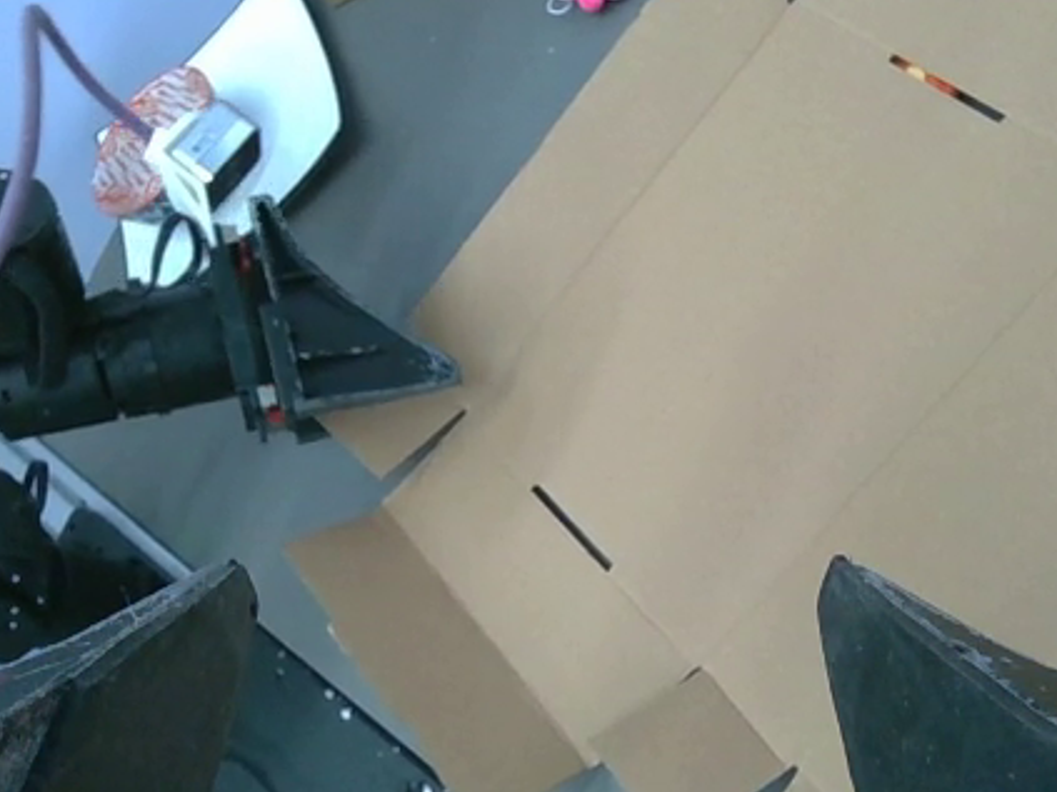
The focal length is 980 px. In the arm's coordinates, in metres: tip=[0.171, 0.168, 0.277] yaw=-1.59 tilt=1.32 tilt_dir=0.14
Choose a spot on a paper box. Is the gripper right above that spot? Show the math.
Paper box: pixel (955, 328)
Where the gripper would land: (907, 748)
Offset right in the picture ~ 0.043 m
Offset up in the picture ~ 0.164 m
Picture right, in the arm's axes = (cos(yaw), sin(yaw)) = (cos(-1.59), sin(-1.59)) = (-0.019, -1.000)
Picture up, in the arm's axes = (-sin(yaw), cos(yaw)) = (1.000, -0.019)
Move = offset right * picture right + offset up * picture up = 0.043 * (-0.019, -1.000) + 0.164 * (1.000, -0.019) = (0.163, -0.046) m
Goal = tip + move = (0.171, 0.168) + (0.163, -0.046) = (0.334, 0.122) m
Distance to move = sqrt(0.163**2 + (-0.046)**2) = 0.169 m
Lined up (within 0.02 m)? 0.169 >= 0.02, so no
